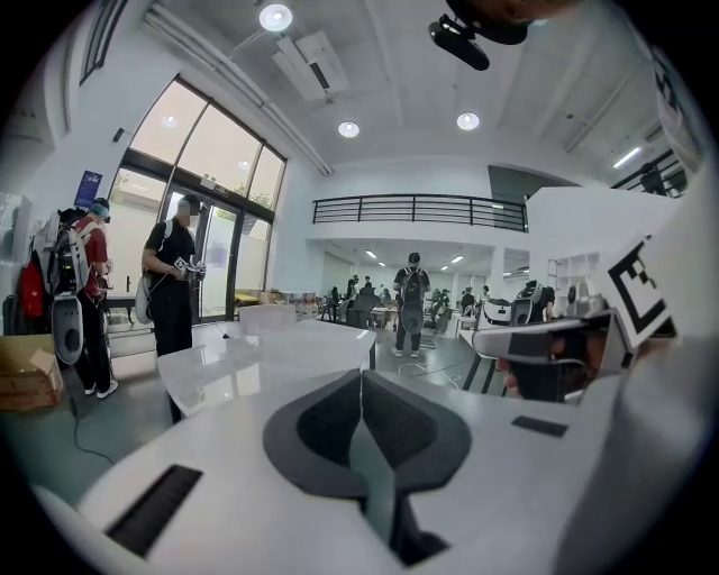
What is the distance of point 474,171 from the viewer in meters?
3.754

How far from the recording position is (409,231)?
4006mm

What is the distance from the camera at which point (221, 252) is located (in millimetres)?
2923

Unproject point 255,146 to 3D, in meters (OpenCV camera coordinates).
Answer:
(-2.499, -3.424, 3.035)

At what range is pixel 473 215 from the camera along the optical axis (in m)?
3.764

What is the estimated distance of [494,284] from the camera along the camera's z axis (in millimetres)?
3511

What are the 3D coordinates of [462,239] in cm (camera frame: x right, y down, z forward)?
(249.1, -114.7, 364.5)

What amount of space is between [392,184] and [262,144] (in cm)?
366.4

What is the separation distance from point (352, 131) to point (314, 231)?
9.705 feet

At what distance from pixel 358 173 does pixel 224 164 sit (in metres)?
3.752

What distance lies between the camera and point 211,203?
8.183 ft

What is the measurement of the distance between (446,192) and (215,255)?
18.902 feet

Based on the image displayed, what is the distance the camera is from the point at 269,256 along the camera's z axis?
4.058m

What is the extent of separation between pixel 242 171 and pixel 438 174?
5.050 metres

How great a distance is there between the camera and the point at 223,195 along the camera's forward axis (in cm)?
259.2

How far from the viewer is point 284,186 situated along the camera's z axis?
3.980 metres

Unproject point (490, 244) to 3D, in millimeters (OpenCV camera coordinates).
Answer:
(3176, -1042, 3441)
